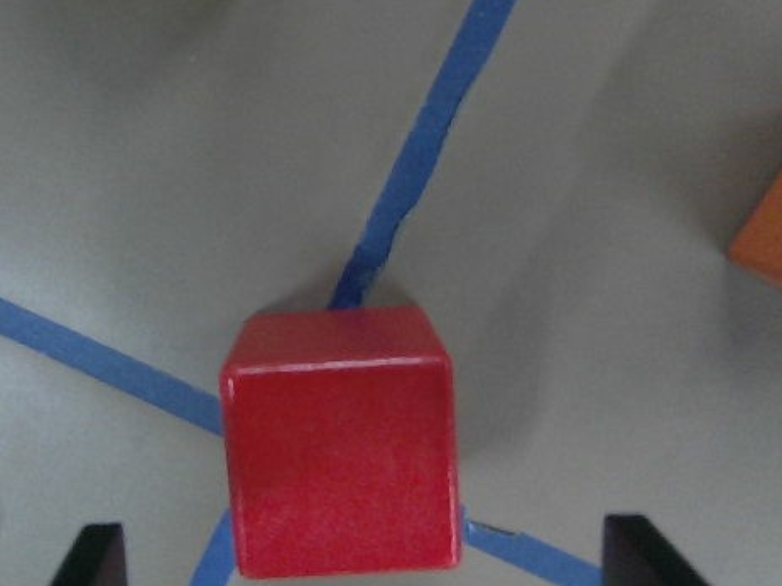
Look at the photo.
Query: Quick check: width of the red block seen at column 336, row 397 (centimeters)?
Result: Close to 5 centimeters.
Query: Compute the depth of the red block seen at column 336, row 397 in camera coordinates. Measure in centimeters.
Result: I'd estimate 16 centimeters.
